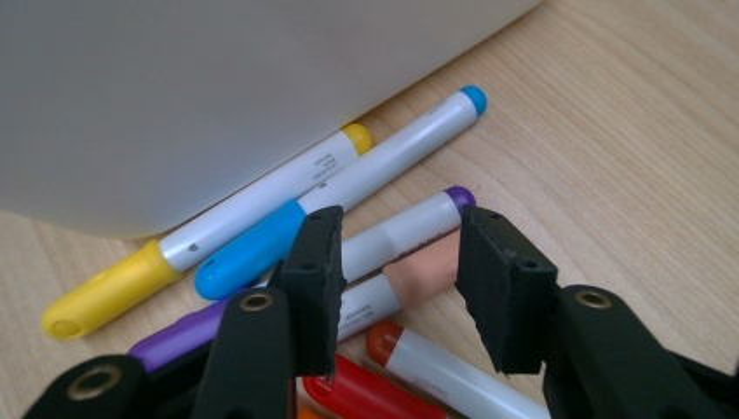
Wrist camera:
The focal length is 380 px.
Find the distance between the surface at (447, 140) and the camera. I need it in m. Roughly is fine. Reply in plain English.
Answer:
The surface at (447, 140) sits 0.16 metres from the camera.
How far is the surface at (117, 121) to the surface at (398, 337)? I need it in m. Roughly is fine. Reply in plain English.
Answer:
Straight-line distance, the surface at (117, 121) to the surface at (398, 337): 0.10 metres.
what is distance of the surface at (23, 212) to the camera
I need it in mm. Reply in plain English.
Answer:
The distance from the camera to the surface at (23, 212) is 100 millimetres.
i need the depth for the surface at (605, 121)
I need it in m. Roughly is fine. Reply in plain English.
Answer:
The surface at (605, 121) appears at a camera distance of 0.16 metres.
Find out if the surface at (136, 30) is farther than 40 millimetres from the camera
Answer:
yes
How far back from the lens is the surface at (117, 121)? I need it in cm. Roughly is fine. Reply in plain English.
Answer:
From the lens, the surface at (117, 121) is about 9 centimetres away.
